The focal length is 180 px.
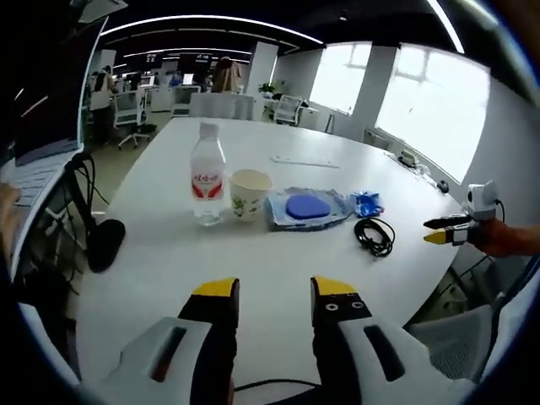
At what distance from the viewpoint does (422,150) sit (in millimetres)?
1830

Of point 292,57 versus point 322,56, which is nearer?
point 322,56

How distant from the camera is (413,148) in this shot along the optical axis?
1.927 m

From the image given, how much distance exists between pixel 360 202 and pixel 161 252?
488mm

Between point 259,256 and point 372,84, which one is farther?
point 372,84

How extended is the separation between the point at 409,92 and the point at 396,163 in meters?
1.843

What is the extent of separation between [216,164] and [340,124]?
3677 mm

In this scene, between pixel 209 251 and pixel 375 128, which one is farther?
pixel 375 128

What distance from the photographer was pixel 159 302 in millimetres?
165

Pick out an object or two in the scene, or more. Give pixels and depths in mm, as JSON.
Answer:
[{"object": "blue disc", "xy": [305, 207], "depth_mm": 380}, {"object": "long white table", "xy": [169, 253], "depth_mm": 229}]

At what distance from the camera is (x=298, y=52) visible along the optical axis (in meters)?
4.319

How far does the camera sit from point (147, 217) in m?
0.269

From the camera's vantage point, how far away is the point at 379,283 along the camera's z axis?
26.3 centimetres

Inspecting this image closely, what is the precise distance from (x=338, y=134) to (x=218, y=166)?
3.644m

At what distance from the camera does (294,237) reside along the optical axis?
32.2cm

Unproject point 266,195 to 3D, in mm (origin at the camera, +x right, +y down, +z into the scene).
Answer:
(-15, -9, 298)

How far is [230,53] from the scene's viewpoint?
13.572 feet

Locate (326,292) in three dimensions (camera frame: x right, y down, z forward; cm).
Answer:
(2.6, 4.5, 7.8)
